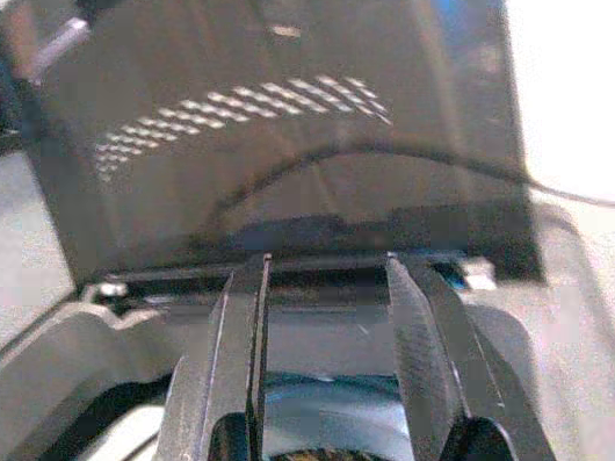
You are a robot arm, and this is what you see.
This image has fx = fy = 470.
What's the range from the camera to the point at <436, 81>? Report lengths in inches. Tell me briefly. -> 11.9 in from the camera.
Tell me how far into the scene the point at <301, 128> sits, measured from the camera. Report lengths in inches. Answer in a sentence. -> The depth is 13.7 in.
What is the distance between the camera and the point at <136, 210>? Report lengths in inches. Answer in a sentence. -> It's roughly 17.0 in from the lens.
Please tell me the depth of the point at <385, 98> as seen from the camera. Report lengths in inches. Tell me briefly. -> Maybe 12.5 in.
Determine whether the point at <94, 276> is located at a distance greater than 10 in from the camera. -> Yes.
